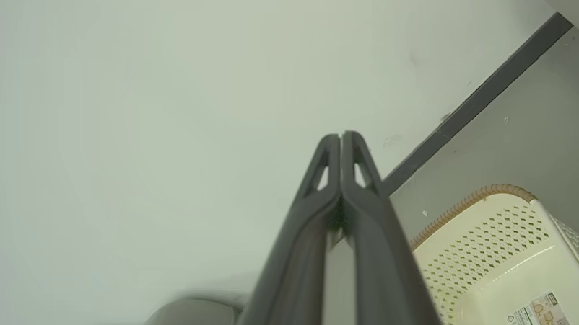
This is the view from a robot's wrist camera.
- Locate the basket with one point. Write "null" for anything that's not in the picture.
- (489,264)
